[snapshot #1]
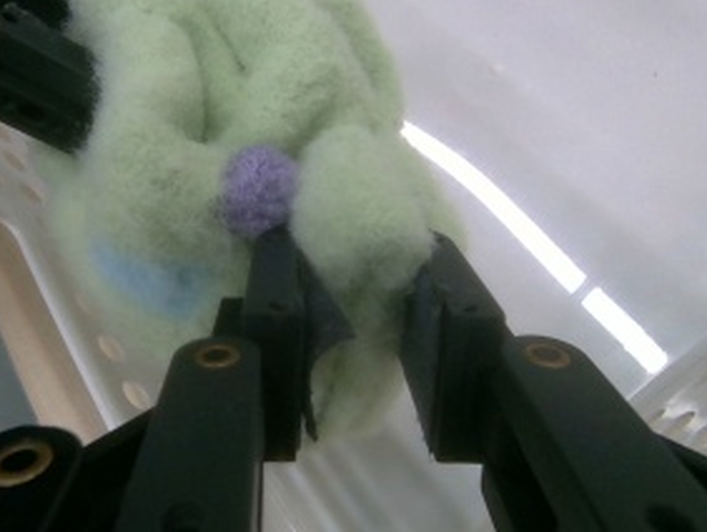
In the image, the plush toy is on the left.
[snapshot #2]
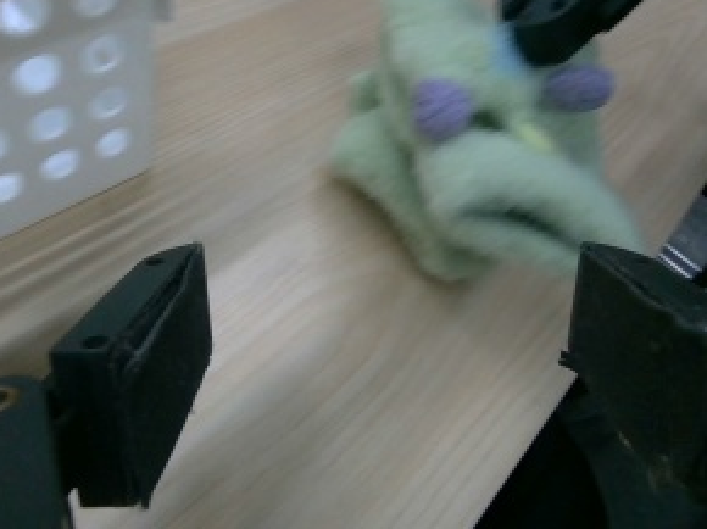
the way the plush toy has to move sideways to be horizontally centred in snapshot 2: left.
